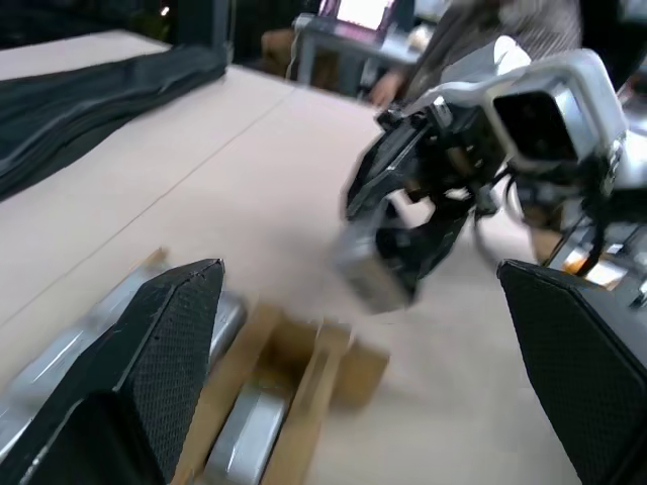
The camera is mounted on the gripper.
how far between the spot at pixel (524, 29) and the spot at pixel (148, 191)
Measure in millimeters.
They're about 905 mm apart.
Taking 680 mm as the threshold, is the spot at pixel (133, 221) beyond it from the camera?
No
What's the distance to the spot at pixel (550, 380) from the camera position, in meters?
0.079 m.
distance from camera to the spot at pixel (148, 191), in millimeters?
Roughly 379 mm.
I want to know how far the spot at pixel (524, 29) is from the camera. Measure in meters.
About 0.886 m from the camera.
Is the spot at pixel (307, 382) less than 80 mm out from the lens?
No
